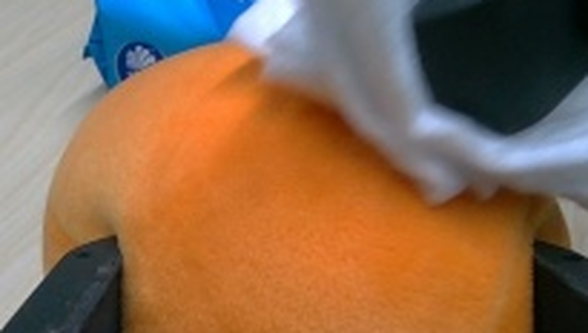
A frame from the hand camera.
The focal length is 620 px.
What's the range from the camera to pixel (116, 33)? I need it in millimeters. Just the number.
313
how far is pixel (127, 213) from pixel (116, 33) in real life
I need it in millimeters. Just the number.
247
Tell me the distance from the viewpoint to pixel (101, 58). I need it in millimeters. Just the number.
327
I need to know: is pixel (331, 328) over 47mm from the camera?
Yep.
